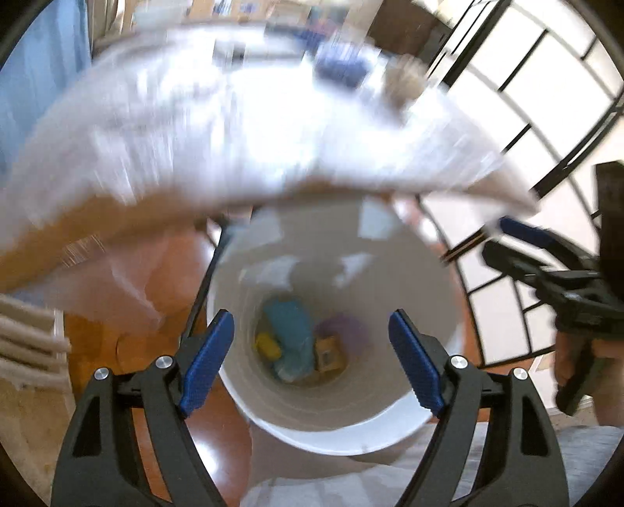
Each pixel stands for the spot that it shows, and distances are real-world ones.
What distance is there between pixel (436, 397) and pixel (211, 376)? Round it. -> It comes to 8 centimeters.
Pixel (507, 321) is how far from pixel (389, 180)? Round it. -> approx 126 centimeters
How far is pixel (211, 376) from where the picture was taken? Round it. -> Looks like 8 centimeters.
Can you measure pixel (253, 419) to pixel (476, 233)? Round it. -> About 127 centimeters, straight-line.
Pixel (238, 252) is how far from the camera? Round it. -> It's 24 centimeters away.
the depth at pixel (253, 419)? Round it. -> Roughly 15 centimeters from the viewpoint.
